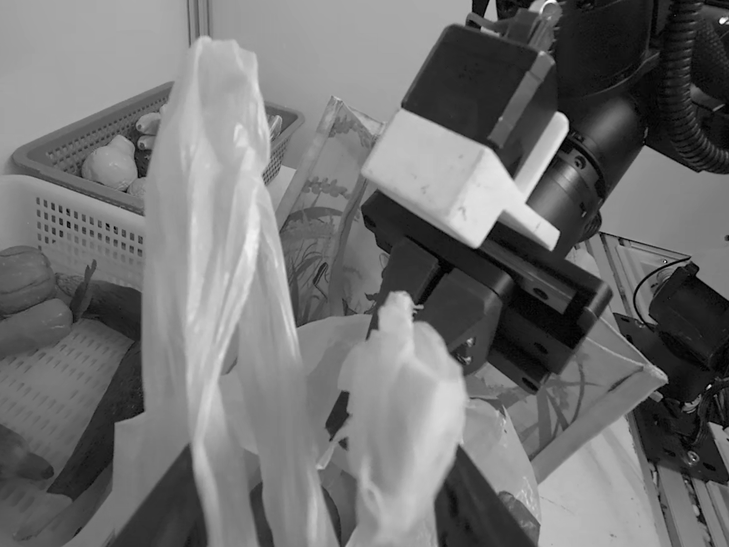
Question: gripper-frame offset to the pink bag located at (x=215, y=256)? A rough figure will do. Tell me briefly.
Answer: The fingertips need to go 2cm left, 4cm up and 2cm forward.

